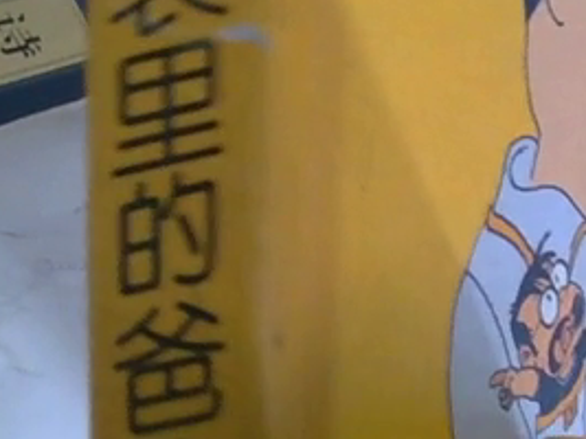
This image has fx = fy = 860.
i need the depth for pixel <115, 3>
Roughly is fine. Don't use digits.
Five centimetres.
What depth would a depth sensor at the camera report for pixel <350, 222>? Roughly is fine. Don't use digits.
Six centimetres.
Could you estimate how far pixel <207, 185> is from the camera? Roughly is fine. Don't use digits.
Five centimetres.
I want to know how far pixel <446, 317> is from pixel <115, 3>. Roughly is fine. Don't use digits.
Four centimetres.
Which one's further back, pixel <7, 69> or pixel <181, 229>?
Pixel <7, 69>.
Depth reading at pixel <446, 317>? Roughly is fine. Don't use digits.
Seven centimetres.
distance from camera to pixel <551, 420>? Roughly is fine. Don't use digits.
Nine centimetres.
